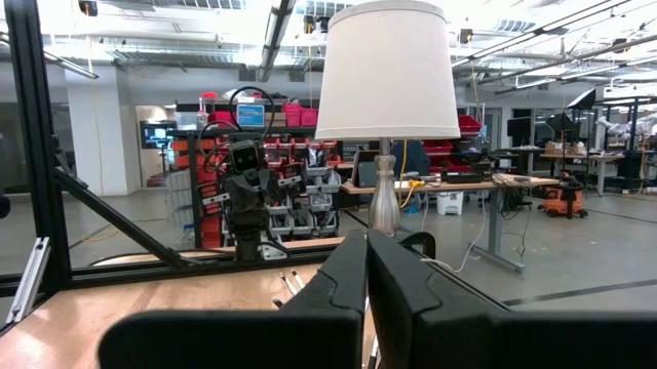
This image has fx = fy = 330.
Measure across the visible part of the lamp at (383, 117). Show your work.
True size ≈ 22.9 cm
Edge pixels: (317, 127), (455, 108)
Size in pixels = √((455 - 317)² + (127 - 108)²) = 139 px
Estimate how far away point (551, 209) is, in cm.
439.0
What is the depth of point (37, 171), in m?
0.59
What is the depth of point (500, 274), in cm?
266.8
